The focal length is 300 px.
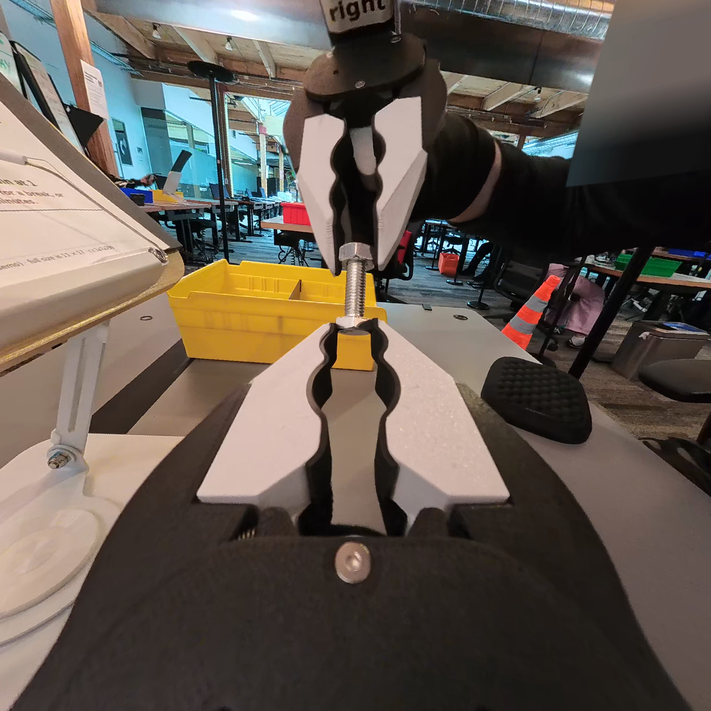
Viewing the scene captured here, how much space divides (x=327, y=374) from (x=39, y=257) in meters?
0.155

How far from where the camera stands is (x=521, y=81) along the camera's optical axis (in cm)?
348.6

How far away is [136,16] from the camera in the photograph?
3.074 meters

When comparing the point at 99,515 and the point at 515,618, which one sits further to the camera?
the point at 99,515

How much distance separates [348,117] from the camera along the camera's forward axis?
0.595ft

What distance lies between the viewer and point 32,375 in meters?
0.356

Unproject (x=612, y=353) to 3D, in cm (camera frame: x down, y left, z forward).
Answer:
(-2.1, -219.4, 254.5)

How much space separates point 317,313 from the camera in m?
0.387

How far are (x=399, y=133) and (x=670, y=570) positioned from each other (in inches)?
14.00

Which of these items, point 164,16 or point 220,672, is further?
point 164,16

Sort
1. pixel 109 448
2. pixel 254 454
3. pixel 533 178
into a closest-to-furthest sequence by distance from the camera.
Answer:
pixel 254 454, pixel 109 448, pixel 533 178

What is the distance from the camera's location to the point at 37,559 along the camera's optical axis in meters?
0.180

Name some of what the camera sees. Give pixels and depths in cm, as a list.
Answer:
- grey tabletop [442, 327]: 64.7 cm

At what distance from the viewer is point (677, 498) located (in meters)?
0.287

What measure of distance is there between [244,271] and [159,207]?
8.445 feet

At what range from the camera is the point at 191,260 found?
3.806 metres

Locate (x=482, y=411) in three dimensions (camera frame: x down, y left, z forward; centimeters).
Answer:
(1.6, -3.6, 8.4)
